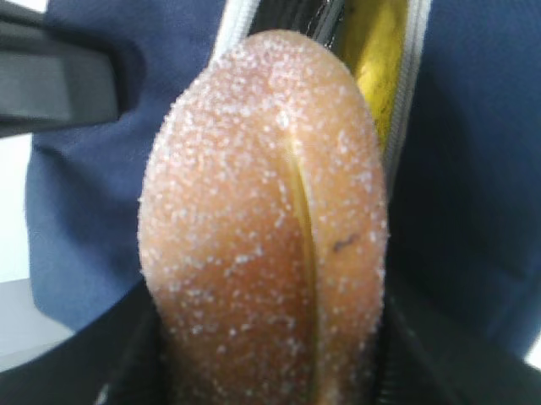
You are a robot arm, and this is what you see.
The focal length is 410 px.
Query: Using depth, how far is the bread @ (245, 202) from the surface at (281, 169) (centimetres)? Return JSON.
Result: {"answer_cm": 0.9}
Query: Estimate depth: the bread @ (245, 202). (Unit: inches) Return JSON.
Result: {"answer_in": 2.9}
